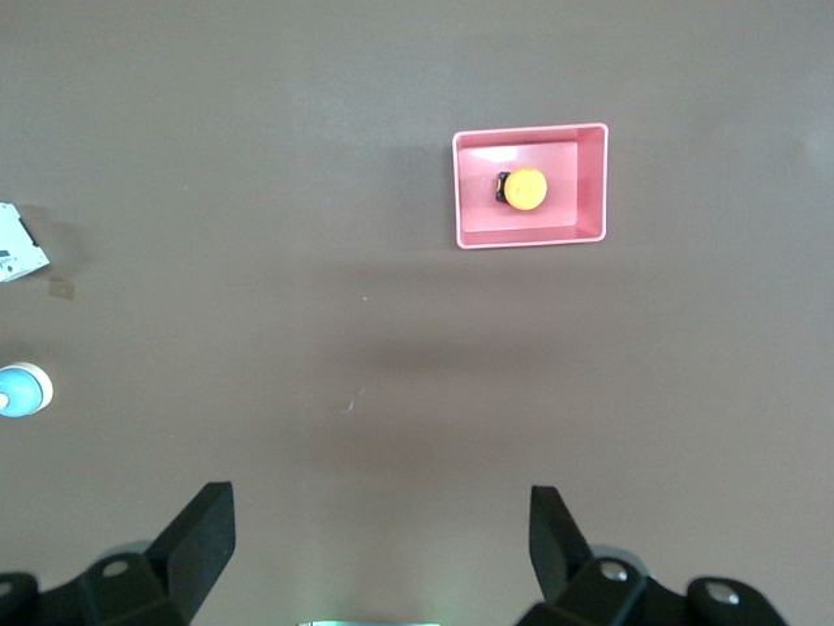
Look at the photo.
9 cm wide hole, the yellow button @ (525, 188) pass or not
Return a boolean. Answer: true
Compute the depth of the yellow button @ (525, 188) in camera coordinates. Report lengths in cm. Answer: roughly 46.5 cm
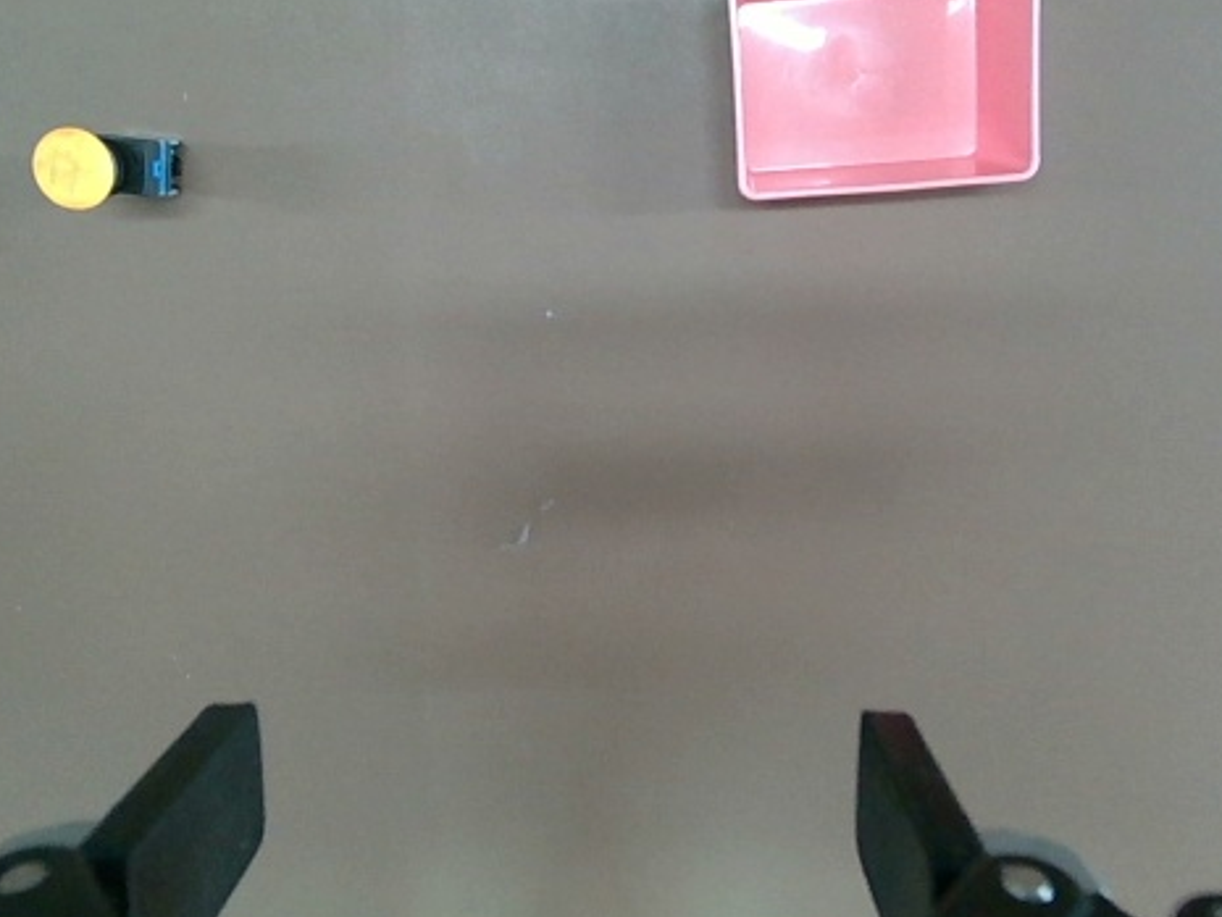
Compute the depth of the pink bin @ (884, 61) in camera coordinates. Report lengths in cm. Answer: roughly 54.2 cm
